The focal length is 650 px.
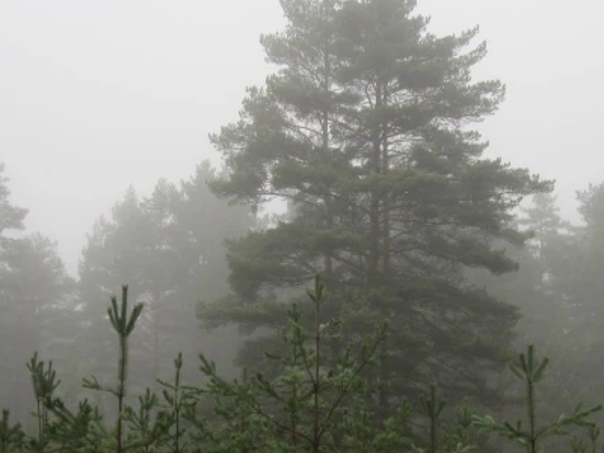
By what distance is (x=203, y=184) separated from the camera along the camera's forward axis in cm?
3658

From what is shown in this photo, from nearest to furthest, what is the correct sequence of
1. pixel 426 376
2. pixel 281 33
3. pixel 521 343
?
1. pixel 426 376
2. pixel 281 33
3. pixel 521 343

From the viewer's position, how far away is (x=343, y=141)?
19.5m

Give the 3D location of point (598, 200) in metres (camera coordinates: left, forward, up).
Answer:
(-16.25, 34.09, 1.48)

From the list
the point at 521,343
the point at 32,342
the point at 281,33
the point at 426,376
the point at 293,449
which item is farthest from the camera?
the point at 32,342

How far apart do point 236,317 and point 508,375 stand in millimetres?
15646

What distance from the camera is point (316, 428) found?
7.89 meters

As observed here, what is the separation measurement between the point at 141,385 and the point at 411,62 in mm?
25371

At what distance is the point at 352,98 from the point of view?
760 inches

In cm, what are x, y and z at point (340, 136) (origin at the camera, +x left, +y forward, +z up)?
(-119, 1947, 266)

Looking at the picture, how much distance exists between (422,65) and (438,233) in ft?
15.5

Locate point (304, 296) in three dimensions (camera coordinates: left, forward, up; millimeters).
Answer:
(-124, 23518, -2569)

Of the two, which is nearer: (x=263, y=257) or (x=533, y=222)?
(x=263, y=257)

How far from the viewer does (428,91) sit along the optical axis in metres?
19.0

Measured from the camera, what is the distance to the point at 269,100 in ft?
63.8

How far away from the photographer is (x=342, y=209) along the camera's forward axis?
18.6 m

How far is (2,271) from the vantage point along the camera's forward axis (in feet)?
123

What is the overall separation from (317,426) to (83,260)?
127 ft

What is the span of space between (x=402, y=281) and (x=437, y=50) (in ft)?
22.6

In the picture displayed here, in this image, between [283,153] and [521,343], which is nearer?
[283,153]

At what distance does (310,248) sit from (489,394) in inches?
251

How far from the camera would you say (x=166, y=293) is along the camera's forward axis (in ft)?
123
